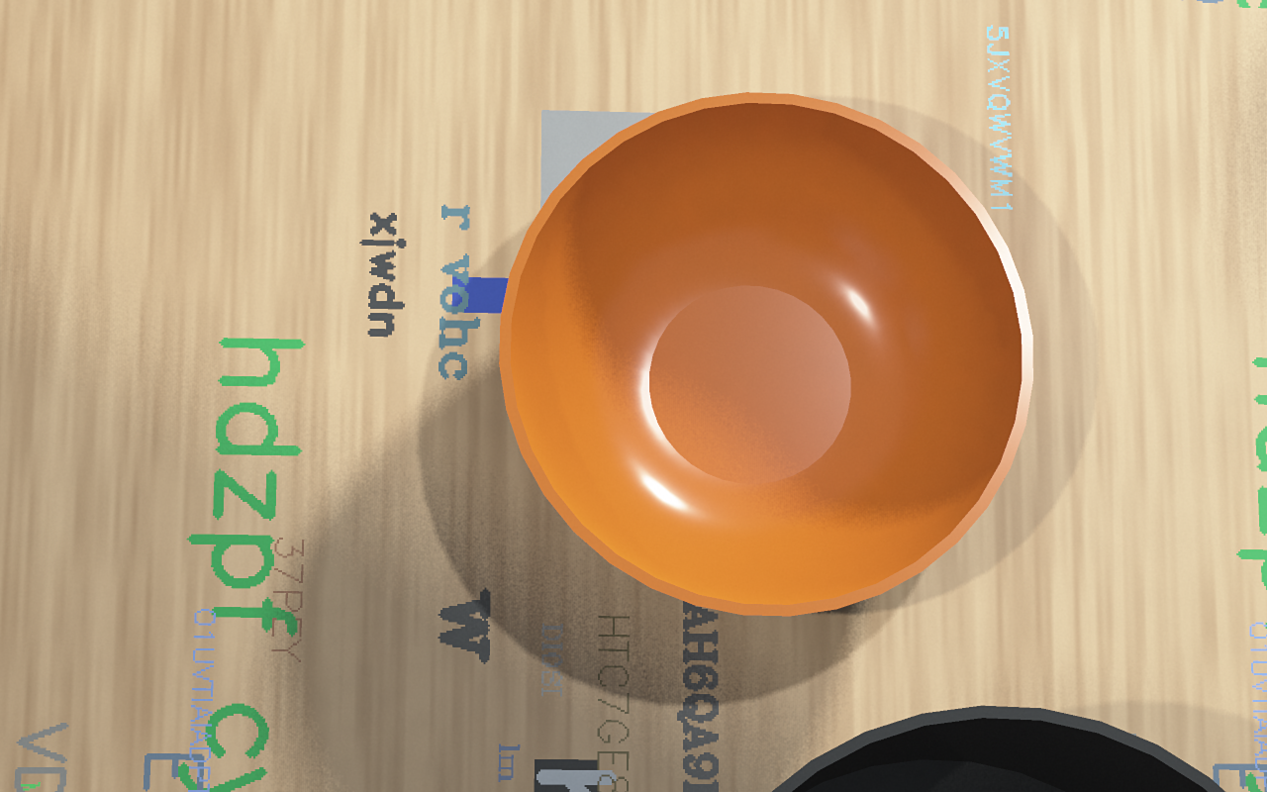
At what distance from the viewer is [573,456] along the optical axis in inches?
30.36

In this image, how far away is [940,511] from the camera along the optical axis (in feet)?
2.505

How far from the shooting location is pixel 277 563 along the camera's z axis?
2.562 ft

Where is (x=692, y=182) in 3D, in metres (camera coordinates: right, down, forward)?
(0.016, -0.059, 0.789)

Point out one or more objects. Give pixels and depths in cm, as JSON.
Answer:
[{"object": "bowl", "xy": [766, 353], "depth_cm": 79.9}]

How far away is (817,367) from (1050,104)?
106 millimetres

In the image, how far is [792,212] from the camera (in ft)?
2.618

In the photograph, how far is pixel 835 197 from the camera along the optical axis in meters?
0.793

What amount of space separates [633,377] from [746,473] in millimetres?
42

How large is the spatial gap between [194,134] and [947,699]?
0.868 ft

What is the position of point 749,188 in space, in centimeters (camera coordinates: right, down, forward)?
(3.3, -5.8, 79.4)

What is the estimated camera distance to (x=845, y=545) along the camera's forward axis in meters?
0.774

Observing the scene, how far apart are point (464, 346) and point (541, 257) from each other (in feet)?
0.150

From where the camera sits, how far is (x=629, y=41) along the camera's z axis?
81.9cm

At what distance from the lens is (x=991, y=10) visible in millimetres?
829
